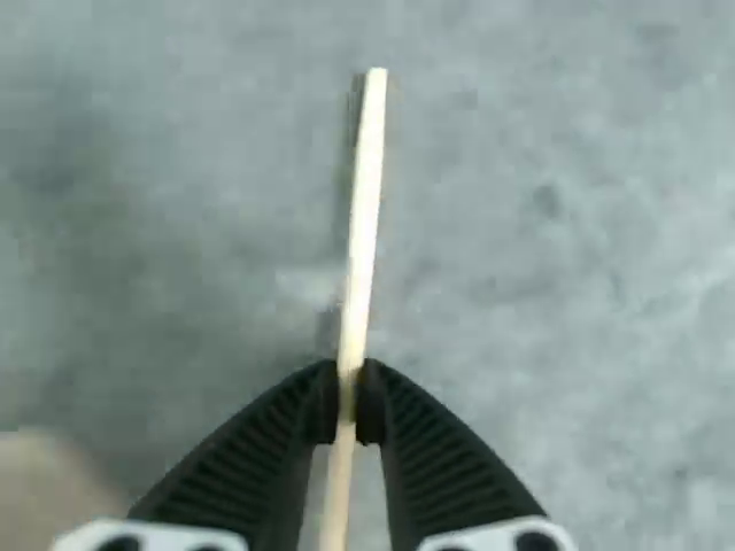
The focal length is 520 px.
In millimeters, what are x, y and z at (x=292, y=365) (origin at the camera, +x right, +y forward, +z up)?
(-25, 148, -26)

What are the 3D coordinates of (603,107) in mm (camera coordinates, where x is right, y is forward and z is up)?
(50, 116, 38)

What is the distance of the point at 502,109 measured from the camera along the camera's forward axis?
0.120 metres

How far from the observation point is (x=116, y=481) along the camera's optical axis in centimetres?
17.2

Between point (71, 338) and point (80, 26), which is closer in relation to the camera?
point (80, 26)

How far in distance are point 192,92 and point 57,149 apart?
4.4 cm

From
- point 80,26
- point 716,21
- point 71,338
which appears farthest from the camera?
point 71,338

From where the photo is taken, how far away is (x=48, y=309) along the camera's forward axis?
16.0cm

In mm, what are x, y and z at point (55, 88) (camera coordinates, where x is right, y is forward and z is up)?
(-86, 138, 50)

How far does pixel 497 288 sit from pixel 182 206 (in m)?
0.088

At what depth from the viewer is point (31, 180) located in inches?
5.82

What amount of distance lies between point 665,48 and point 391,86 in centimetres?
6.0

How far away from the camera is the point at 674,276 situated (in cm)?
12.2

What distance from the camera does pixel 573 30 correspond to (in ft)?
0.370

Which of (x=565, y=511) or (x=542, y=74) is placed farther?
(x=565, y=511)

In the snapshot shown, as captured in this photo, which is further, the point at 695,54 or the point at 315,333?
the point at 315,333

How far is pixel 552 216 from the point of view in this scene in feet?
0.407

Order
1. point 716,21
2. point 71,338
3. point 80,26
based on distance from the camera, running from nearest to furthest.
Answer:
point 716,21 < point 80,26 < point 71,338

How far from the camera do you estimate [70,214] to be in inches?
5.87

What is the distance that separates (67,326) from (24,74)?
2.89 inches

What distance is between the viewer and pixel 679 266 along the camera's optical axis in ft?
0.398

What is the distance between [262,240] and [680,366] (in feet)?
0.363

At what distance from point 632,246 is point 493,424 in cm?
5.8
